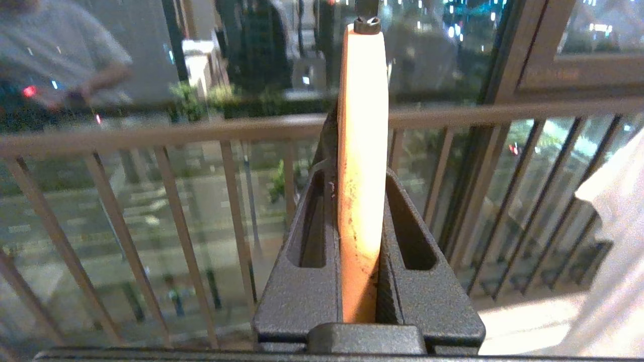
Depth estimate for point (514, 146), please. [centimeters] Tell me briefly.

Depth: 86.4 cm.

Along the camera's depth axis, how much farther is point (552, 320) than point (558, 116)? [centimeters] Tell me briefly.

I'd say 40.9 cm.

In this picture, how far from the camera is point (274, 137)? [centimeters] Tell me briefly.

It's roughly 67.1 cm from the lens.

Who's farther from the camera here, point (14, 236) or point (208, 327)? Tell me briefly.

Probably point (208, 327).

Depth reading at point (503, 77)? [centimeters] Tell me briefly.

Close to 76.9 cm.

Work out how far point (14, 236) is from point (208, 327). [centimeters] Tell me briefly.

Around 51.0 cm, point to point.

